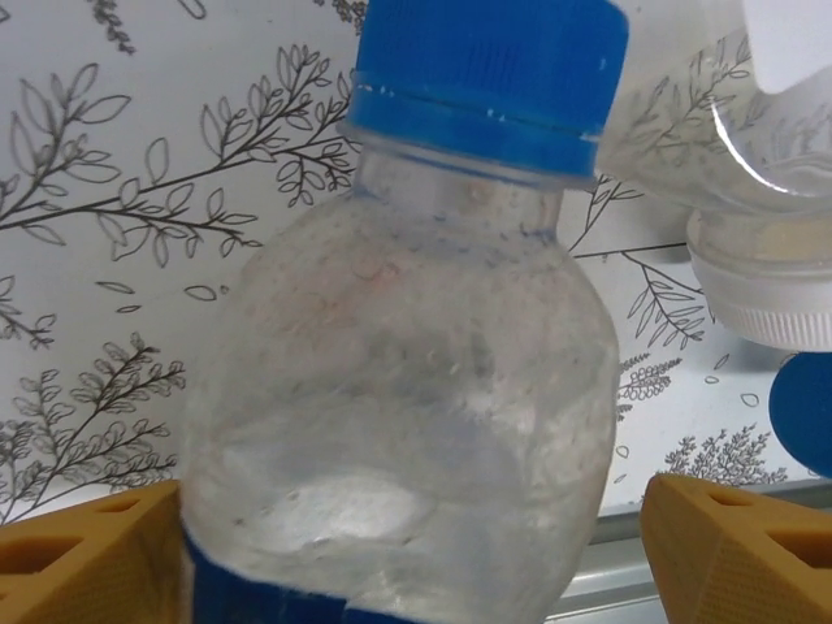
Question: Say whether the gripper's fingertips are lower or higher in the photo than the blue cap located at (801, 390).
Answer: lower

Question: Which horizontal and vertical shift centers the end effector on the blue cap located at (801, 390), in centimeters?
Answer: right: 8.6 cm, up: 0.6 cm

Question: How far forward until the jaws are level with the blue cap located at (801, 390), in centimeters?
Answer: 2.8 cm

